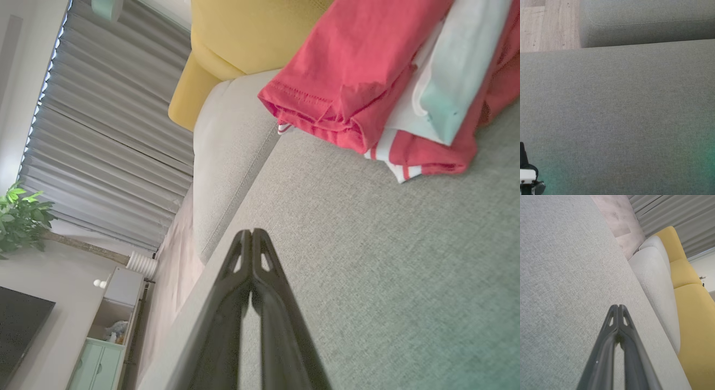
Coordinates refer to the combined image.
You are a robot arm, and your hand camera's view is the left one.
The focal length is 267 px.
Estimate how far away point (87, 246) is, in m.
3.217
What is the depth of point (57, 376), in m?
2.088
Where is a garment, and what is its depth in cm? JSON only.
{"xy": [378, 87], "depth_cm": 13.6}
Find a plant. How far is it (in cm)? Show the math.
Location: (13, 219)
Endpoints: (3, 195), (31, 247)
Size in the image = √((31 − 3)² + (247 − 195)²) = 59 px
Real size ≈ 63.0 cm
Distance from the camera = focal length × real size ÷ size in the image = 267 × 63.0 ÷ 59 = 285.1 cm
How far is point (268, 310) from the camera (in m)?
0.070
